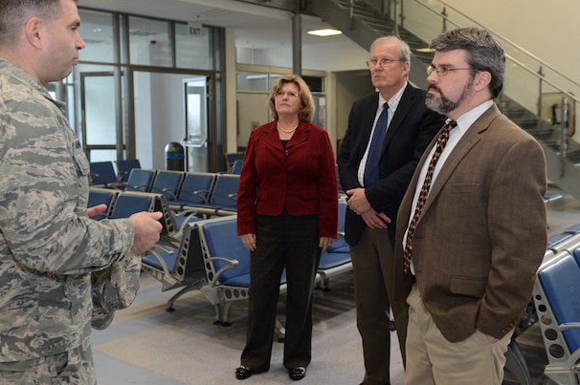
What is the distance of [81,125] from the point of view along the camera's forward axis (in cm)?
1054

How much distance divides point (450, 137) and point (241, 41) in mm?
13600

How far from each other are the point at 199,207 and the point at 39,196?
583cm

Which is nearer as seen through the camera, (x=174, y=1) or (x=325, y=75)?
(x=174, y=1)

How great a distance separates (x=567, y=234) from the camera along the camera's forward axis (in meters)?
3.65

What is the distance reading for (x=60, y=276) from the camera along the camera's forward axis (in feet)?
4.71

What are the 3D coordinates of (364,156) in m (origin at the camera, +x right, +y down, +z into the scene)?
(0.38, -0.19, 2.94)

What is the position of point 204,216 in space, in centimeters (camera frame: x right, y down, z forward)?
(-106, 29, 707)

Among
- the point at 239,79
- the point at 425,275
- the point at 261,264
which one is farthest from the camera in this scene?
the point at 239,79

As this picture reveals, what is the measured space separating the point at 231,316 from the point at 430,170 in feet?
9.78

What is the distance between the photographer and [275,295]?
3.37m

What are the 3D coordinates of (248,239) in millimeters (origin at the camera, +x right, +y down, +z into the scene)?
(-239, 267, 3292)

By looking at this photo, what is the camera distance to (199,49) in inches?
490

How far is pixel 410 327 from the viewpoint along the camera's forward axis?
6.73 feet

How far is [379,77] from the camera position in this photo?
2.75 metres

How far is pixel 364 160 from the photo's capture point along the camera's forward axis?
2.93 metres

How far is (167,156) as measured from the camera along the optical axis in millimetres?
12568

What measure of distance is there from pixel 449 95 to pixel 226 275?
2598 mm

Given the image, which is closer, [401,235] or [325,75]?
[401,235]

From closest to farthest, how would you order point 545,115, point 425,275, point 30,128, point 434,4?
point 30,128
point 425,275
point 545,115
point 434,4

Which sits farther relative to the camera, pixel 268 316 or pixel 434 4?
pixel 434 4

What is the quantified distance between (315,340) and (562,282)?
6.13ft

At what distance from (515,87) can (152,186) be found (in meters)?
6.01
